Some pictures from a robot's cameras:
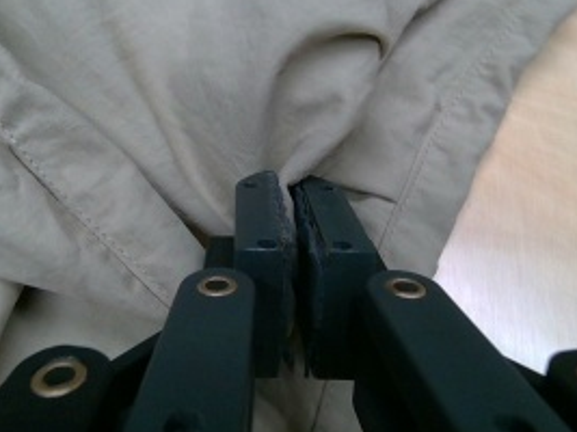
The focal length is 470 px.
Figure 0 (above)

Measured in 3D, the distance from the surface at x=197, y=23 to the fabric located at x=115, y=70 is 29 millimetres.
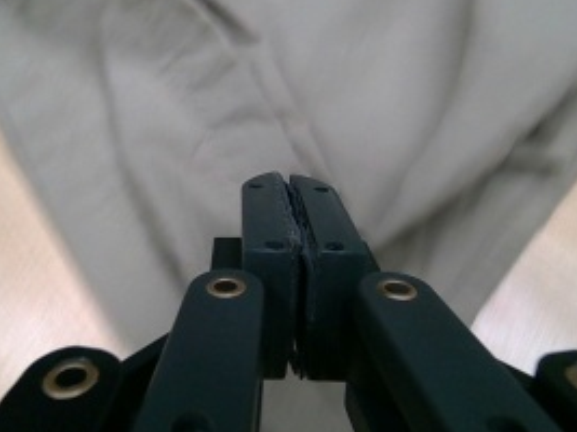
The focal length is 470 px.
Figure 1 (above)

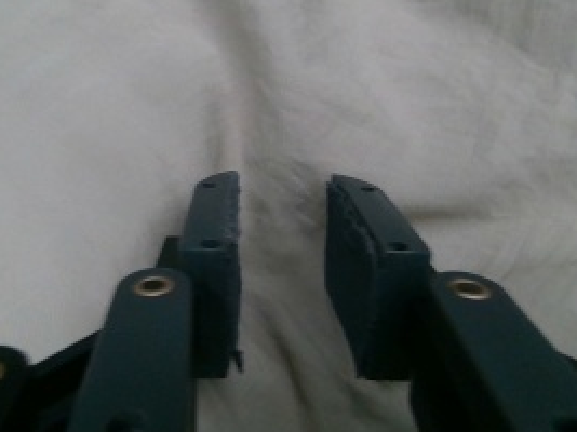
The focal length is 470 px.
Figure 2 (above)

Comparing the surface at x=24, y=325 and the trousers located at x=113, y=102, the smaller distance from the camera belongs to the surface at x=24, y=325.
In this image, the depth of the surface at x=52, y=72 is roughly 116 millimetres.
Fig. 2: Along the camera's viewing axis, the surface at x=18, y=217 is 94 millimetres out.
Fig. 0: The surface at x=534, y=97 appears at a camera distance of 135 millimetres.
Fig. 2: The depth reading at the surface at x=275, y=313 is 93 millimetres.
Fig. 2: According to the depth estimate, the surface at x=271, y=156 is 107 millimetres from the camera.
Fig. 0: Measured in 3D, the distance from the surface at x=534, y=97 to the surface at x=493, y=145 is 30 millimetres.
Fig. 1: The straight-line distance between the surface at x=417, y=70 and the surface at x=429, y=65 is 3 millimetres.
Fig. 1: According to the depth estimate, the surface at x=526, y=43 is 135 millimetres from the camera.
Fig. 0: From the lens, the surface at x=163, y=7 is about 147 millimetres away.
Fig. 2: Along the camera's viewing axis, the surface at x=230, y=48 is 127 millimetres out.
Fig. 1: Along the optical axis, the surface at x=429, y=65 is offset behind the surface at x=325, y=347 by 58 millimetres.
